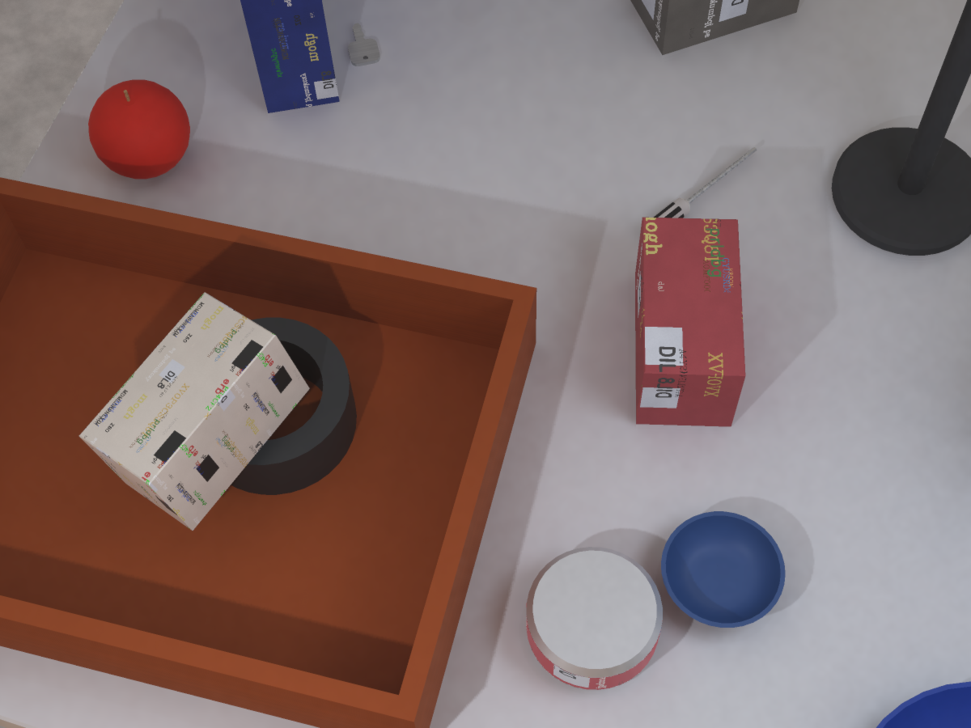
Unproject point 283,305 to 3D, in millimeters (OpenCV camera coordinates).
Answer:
(-146, -43, 1040)

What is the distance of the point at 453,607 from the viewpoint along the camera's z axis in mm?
884

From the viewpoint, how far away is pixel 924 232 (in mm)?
1044

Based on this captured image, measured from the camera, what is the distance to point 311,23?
41.39 inches

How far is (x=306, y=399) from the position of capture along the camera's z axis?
100.2 centimetres

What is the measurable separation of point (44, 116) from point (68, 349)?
3.556 feet

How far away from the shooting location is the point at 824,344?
101.7 centimetres

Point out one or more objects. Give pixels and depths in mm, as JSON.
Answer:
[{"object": "box", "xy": [689, 322], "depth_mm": 942}, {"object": "bowl", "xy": [722, 569], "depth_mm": 933}]

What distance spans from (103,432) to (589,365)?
34.1cm

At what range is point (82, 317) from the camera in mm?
1039

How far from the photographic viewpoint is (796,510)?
3.138 feet

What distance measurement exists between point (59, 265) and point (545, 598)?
0.45 m

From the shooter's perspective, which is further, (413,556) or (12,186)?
(12,186)

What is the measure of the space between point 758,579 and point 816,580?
0.04 m

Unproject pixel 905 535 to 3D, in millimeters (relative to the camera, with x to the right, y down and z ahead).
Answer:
(277, 113, 946)

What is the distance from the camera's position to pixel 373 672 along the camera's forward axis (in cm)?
90.7

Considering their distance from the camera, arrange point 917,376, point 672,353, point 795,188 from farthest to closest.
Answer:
point 795,188 → point 917,376 → point 672,353

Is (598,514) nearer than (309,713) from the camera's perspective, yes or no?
No
